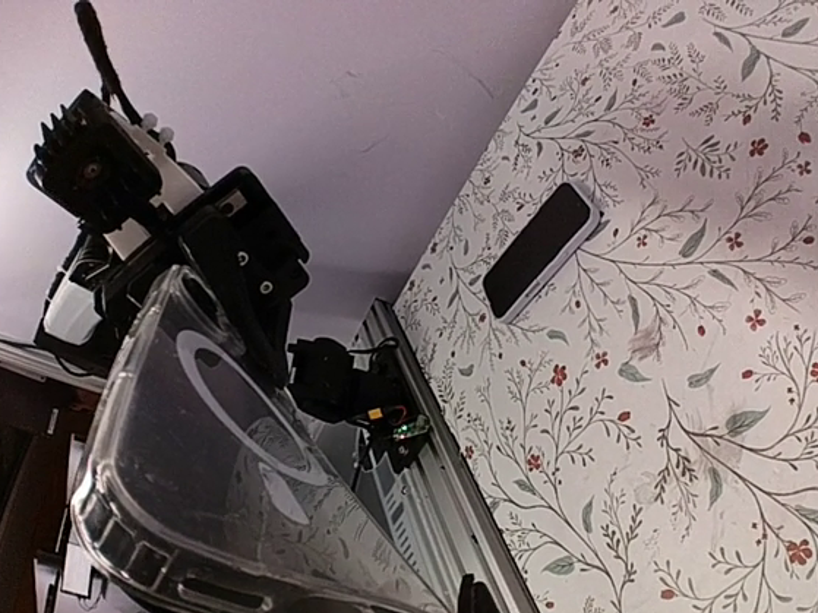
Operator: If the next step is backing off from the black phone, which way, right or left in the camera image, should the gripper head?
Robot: left
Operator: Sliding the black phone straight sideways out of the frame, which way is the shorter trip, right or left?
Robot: right
